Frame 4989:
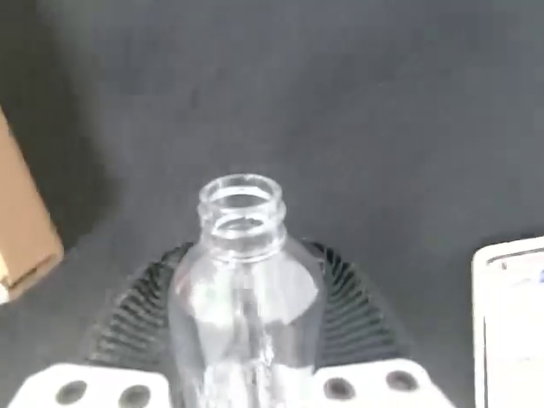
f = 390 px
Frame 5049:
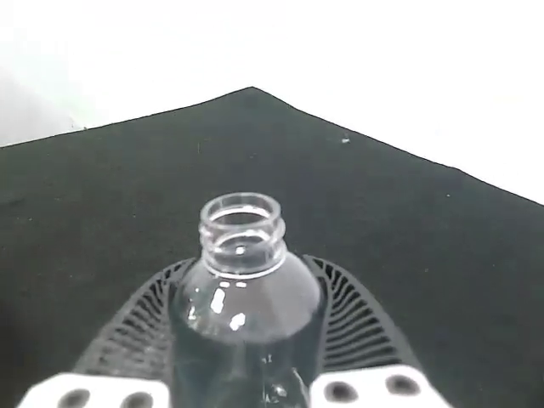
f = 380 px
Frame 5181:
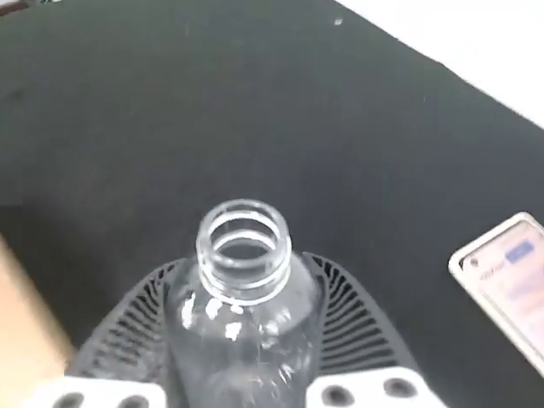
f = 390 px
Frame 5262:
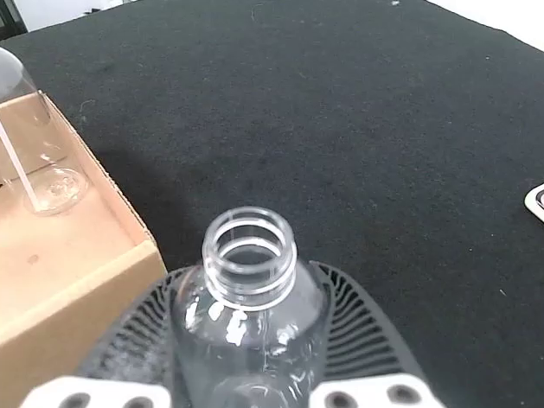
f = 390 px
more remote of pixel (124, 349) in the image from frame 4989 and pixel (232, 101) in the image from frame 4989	pixel (232, 101) in the image from frame 4989
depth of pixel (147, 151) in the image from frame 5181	30cm
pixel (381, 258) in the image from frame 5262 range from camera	25cm
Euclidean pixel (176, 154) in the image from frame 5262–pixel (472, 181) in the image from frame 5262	23cm
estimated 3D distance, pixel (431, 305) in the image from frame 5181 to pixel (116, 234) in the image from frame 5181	21cm
